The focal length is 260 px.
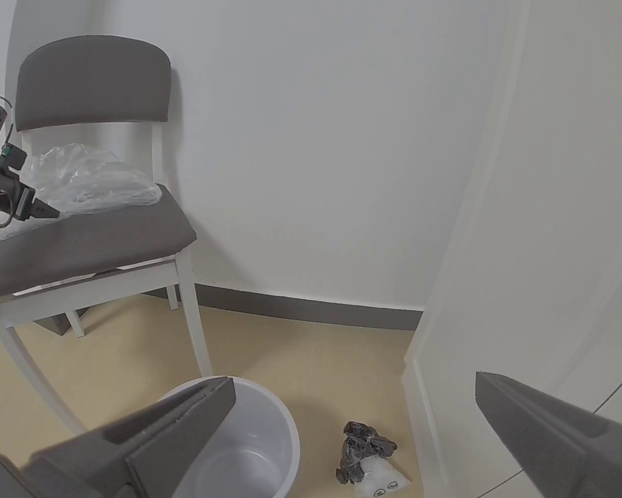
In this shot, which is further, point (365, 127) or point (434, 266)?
point (434, 266)

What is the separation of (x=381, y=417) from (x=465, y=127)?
76.7 centimetres

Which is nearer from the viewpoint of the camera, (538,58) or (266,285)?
(538,58)

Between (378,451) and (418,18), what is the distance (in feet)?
2.98

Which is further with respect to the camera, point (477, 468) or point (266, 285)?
point (266, 285)

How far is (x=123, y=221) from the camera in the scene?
0.40 m

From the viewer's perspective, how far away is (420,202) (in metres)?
0.66

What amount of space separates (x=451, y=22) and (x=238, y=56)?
516 mm

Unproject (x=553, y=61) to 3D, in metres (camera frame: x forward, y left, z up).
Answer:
(0.194, -0.294, 0.242)

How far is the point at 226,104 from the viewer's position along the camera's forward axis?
59.6 centimetres

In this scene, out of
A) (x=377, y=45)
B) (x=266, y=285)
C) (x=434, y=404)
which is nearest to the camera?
(x=434, y=404)

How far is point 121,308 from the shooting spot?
0.81 meters

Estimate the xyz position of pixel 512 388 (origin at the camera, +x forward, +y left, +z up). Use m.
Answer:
(0.063, -0.064, -0.046)

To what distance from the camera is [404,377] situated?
642mm

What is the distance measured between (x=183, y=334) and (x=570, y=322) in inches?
35.42

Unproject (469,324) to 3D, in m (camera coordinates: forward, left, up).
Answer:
(0.360, -0.251, -0.122)

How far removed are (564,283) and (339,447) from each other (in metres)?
0.56

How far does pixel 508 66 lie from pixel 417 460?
799mm

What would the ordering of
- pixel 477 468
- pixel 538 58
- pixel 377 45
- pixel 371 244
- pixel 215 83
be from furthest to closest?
1. pixel 371 244
2. pixel 215 83
3. pixel 377 45
4. pixel 477 468
5. pixel 538 58

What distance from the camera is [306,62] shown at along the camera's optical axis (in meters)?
0.53

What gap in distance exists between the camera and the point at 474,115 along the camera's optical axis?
53.0 cm

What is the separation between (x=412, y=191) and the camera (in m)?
0.65

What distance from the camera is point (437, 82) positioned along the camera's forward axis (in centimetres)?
51.1
